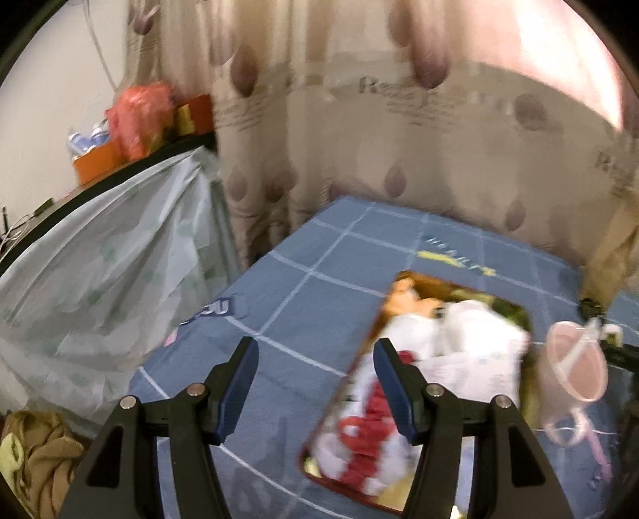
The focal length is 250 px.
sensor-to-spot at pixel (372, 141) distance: 46.3 cm
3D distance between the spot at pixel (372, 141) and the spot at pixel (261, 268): 36.1 cm
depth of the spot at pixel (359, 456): 12.1 cm
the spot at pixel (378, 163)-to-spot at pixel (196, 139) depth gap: 9.6 cm
